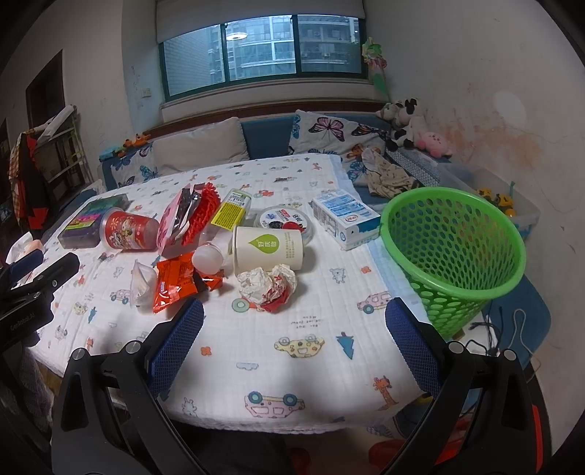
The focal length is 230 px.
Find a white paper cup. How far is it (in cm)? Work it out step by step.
Position in the image: (255, 246)
Edge pixels: (232, 250), (302, 250)
Span in pixels = 302 - 232 = 70 px
True span ≈ 8.3 cm
Depth = focal length · true span / span in pixels = 230 · 8.3 / 70 = 27.3 cm
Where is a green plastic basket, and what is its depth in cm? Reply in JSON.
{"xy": [460, 251], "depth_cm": 40.6}
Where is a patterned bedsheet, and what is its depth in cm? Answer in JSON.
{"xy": [320, 365], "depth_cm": 19.5}
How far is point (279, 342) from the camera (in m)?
0.218
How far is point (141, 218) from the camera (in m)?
0.339
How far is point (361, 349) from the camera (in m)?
0.204
